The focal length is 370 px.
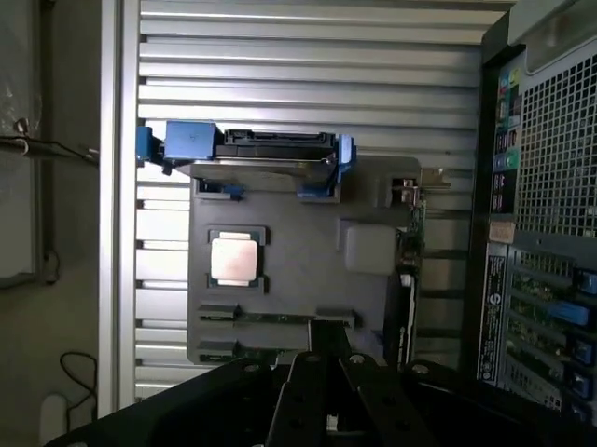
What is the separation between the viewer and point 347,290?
35.2 centimetres

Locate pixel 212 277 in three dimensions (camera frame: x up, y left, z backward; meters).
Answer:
(-0.046, 0.080, -0.344)

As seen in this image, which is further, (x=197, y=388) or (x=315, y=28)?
(x=315, y=28)

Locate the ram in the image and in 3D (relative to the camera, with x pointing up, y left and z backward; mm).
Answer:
(271,318), at (-87, 25, -355)

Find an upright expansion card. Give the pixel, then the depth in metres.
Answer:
(410, 234), 0.289 metres

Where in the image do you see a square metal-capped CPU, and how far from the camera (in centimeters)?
(234, 258), 34.0 centimeters

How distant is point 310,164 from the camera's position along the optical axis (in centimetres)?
20.7

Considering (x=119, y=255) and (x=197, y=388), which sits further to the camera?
(x=119, y=255)

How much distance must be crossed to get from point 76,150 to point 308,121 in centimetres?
114.6

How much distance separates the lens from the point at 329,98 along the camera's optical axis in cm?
35.4

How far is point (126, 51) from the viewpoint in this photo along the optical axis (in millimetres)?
357

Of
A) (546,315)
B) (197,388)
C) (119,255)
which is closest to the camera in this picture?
(197,388)

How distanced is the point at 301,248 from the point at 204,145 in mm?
177

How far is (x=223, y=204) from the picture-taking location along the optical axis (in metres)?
0.35

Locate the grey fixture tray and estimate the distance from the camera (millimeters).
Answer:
[308, 270], 353 millimeters

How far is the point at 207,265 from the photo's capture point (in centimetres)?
35.5

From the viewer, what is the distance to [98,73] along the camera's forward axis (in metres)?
1.20

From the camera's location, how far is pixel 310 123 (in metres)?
0.36

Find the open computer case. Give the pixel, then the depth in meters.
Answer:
[550,234], 0.251 meters

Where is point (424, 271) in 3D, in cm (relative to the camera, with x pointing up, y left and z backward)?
(-4.3, -12.5, -35.9)

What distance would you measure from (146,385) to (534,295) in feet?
1.21

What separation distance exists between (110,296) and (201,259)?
0.10 m

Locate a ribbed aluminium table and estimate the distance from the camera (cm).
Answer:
(308,65), 35.3 cm
